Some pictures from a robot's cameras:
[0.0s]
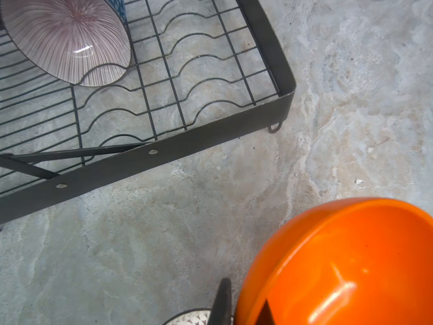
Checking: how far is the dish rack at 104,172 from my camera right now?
The camera is 8.8in from the dish rack at 104,172.
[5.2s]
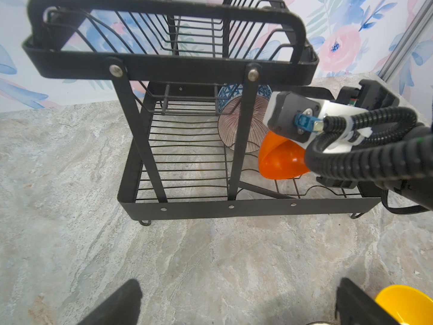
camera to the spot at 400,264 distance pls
Somewhere near 11.6in.
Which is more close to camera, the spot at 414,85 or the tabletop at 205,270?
It's the tabletop at 205,270.
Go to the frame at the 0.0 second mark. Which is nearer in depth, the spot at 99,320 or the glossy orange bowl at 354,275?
I'd say the glossy orange bowl at 354,275.
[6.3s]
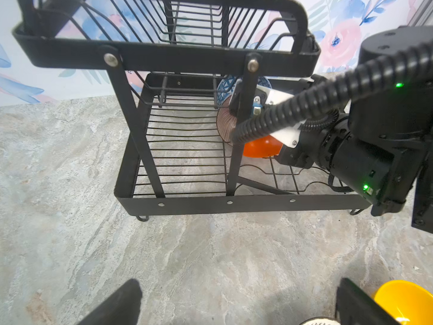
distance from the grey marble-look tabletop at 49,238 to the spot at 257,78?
About 14.0in apart.
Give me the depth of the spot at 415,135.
It's roughly 5.0in from the lens.
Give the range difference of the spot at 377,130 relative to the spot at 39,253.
Around -6.6in, I think.
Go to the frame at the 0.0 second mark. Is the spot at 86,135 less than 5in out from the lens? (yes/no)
No.
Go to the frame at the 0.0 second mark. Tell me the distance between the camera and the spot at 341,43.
11.2in.
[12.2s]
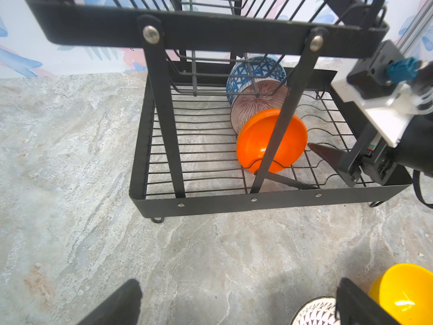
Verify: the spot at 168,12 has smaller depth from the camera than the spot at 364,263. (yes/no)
Yes.
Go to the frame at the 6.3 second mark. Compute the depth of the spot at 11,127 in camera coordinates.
The camera is 17.4in from the spot at 11,127.
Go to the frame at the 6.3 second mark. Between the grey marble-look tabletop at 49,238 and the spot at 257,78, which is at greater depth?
The grey marble-look tabletop at 49,238.
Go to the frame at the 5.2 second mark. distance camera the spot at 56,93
19.3in from the camera.
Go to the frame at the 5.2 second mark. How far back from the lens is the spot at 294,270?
Close to 11.5in.
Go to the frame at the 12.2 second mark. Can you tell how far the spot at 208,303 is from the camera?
The spot at 208,303 sits about 9.8in away.
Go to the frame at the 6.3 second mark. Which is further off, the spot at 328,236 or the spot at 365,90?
The spot at 328,236 is deeper.
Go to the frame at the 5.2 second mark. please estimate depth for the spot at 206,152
Depth: 16.7in.
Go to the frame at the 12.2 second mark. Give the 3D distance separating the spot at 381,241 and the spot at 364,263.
My estimate is 2.1in.
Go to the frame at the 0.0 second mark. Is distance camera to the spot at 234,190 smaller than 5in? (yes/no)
No.
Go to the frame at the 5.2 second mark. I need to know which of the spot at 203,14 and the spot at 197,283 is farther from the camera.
The spot at 197,283 is more distant.
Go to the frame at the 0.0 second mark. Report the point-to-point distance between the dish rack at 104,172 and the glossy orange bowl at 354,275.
Straight line: 9.2in.
